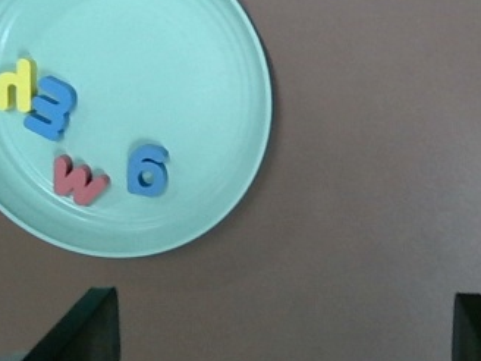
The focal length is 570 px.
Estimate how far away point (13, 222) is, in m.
0.381
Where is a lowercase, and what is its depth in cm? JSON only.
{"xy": [52, 104], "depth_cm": 35.4}
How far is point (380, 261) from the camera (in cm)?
38.0
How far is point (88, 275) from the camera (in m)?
0.388
